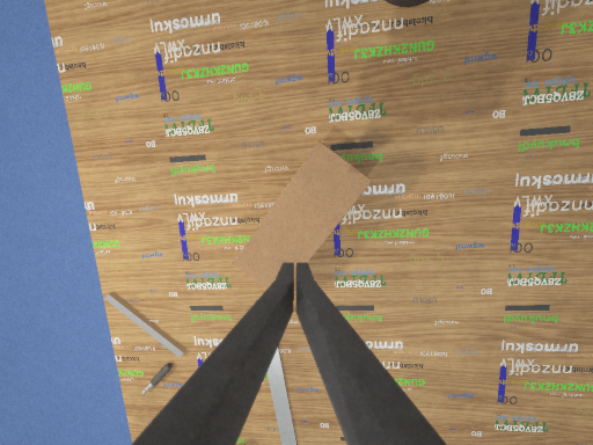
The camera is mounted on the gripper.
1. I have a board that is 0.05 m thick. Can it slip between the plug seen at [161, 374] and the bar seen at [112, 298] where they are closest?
no
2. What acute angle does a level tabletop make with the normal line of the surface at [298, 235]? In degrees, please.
90
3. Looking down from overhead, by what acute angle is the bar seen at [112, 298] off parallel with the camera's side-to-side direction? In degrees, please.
39
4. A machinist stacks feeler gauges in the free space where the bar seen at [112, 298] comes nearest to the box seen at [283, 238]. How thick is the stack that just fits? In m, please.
0.18
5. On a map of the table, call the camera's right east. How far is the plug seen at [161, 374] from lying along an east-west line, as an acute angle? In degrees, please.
48
